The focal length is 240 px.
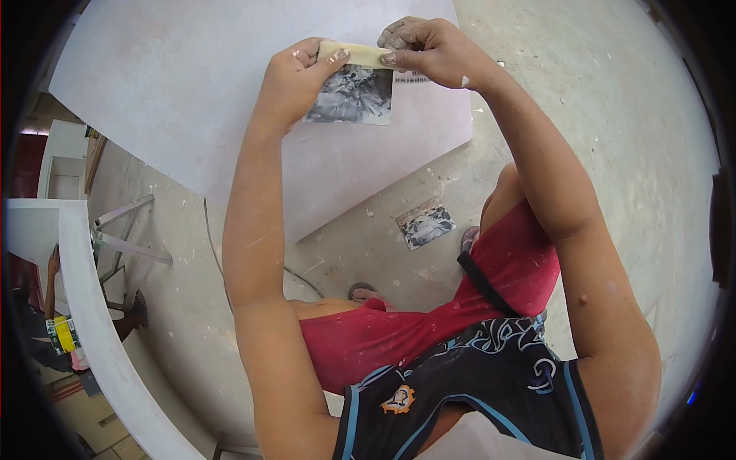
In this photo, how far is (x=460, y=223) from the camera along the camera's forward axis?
0.612 m

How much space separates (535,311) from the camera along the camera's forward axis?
0.315 metres

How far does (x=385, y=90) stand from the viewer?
9.58 inches

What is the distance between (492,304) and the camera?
0.319 metres

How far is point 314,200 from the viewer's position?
53.4 centimetres

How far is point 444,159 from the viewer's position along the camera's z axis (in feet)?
2.003

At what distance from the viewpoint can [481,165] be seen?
1.943 feet

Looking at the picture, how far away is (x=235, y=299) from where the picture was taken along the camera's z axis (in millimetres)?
222
